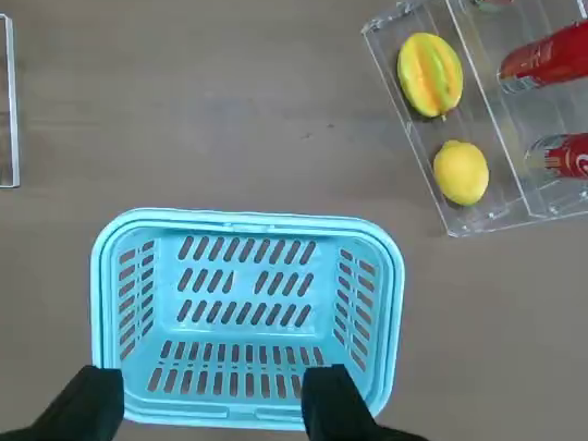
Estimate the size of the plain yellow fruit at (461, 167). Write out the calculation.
Real span ≈ 8.2 cm
Endpoints: (461, 142), (461, 205)
Span in the image = 205 - 142 = 63 px
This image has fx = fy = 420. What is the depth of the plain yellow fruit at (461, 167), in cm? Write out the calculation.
Depth = focal length × real span / span in the image = 420 × 8.2 / 63 = 54.7 cm
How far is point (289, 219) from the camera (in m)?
0.421
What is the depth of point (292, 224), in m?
0.420
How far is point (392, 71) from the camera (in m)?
0.564
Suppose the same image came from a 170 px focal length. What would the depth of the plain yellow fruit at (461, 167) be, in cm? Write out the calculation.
Depth = focal length × real span / span in the image = 170 × 8.2 / 63 = 22.1 cm
